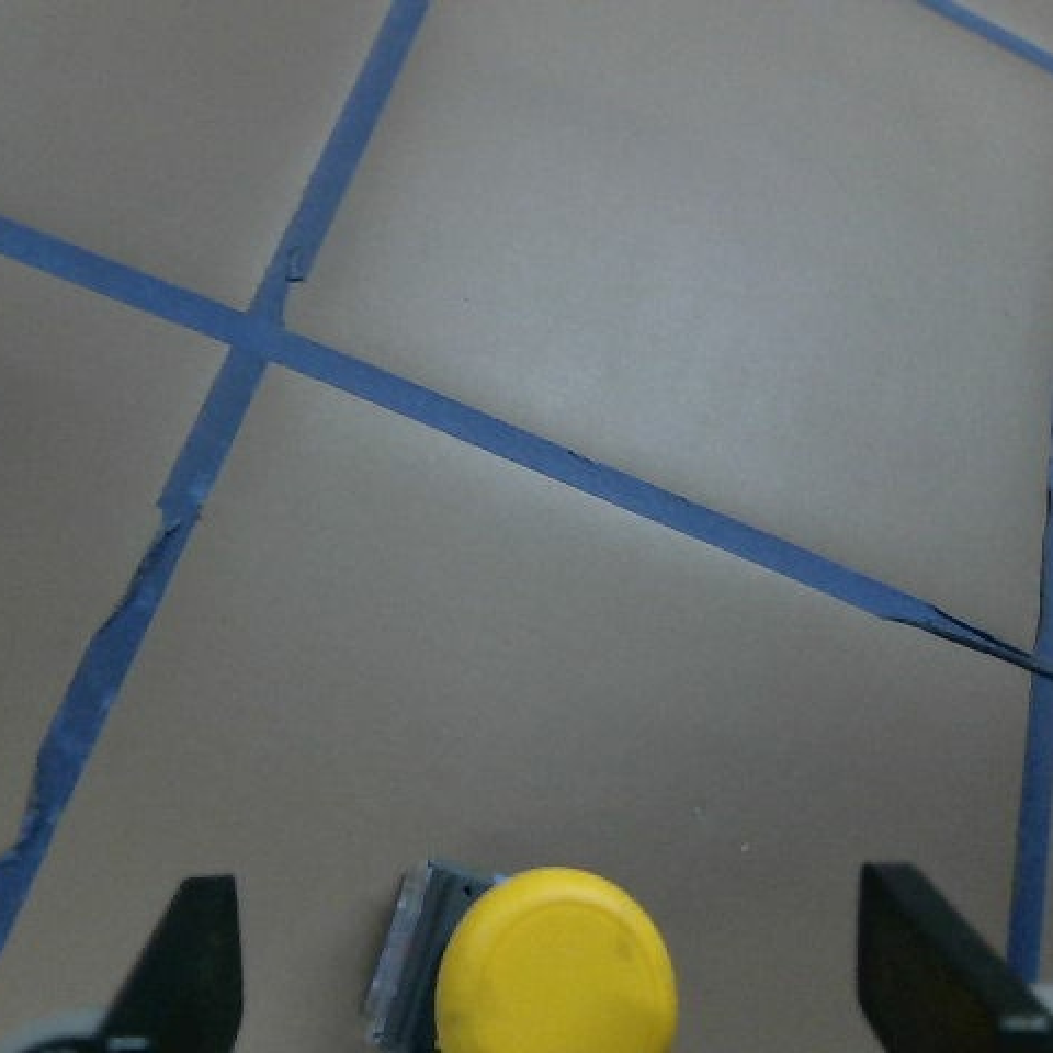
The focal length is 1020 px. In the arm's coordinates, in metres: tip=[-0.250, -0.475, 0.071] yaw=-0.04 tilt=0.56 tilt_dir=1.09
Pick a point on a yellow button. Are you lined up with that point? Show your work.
Yellow button: at (556, 966)
Spot straight below the gripper: (540, 893)
Offset right in the picture ~ 0.001 m
Offset up in the picture ~ -0.011 m
Picture right, in the arm's axes = (cos(yaw), sin(yaw)) = (cos(-0.04), sin(-0.04)) = (0.999, -0.040)
Picture up, in the arm's axes = (-sin(yaw), cos(yaw)) = (0.040, 0.999)
Move = offset right * picture right + offset up * picture up = 0.001 * (0.999, -0.040) + (-0.011) * (0.040, 0.999) = (0.001, -0.011) m
Goal = tip + move = (-0.250, -0.475) + (0.001, -0.011) = (-0.249, -0.486) m
Distance to move = sqrt(0.001**2 + (-0.011)**2) = 0.011 m
Lined up (within 0.02 m)? 0.011 < 0.02, so yes
